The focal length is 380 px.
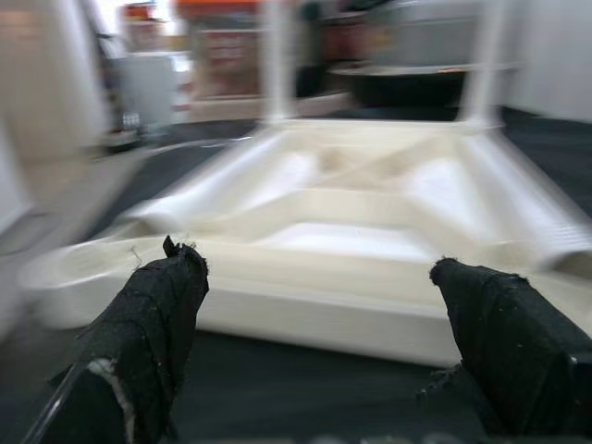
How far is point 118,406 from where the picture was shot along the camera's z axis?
6.1 centimetres

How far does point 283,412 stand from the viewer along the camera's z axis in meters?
0.171

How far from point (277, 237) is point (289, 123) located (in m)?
0.334

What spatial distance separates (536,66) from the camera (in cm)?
76.8

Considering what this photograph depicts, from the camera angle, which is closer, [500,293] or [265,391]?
[500,293]

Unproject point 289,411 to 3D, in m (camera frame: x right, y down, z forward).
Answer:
(-0.005, 0.087, 0.172)

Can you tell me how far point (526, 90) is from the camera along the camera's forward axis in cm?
79.7

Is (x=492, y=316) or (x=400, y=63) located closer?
(x=492, y=316)

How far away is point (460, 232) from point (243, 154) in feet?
0.871

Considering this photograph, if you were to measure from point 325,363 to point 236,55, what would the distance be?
994 millimetres

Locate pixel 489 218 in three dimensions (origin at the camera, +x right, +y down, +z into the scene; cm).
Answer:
(15.4, -0.2, 30.7)

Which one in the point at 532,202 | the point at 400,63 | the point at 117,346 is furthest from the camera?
the point at 400,63

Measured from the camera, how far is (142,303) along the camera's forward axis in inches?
2.76

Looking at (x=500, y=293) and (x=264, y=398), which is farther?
(x=264, y=398)

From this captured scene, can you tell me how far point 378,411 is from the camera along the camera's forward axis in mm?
168

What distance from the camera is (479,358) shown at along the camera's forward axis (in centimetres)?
8.2

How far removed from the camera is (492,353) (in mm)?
78

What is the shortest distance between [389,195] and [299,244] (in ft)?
0.315

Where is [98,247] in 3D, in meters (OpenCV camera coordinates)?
(-0.128, 0.016, 0.237)

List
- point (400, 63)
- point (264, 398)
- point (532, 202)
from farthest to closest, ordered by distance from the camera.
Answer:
point (400, 63)
point (532, 202)
point (264, 398)

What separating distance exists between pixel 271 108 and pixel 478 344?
598mm

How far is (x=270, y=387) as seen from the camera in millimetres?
183

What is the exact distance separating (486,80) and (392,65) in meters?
0.336
